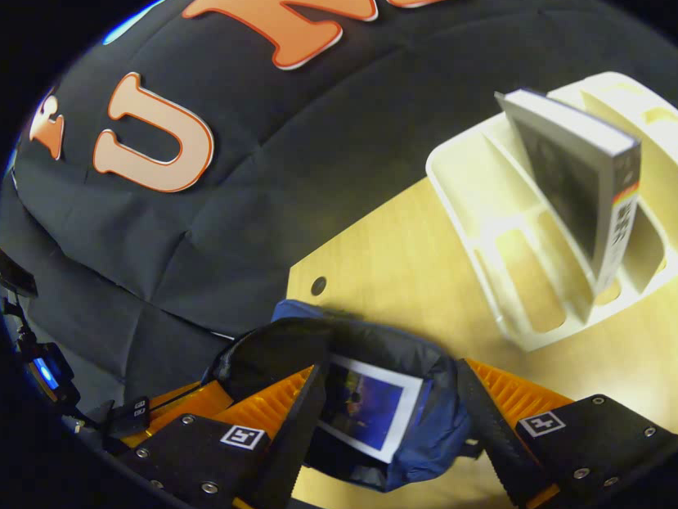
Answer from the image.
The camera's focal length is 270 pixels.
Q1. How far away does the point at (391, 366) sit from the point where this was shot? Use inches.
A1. It's about 12.2 in away.

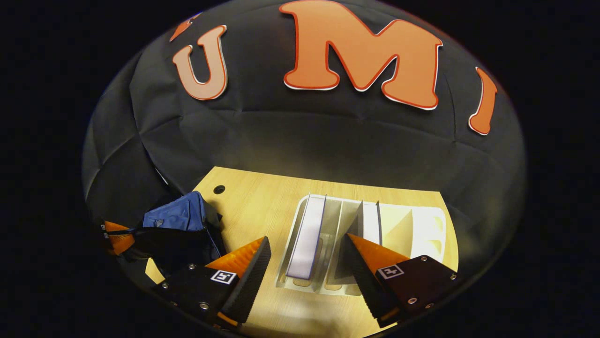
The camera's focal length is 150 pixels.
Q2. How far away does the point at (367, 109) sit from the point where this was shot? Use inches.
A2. It's about 11.4 in away.

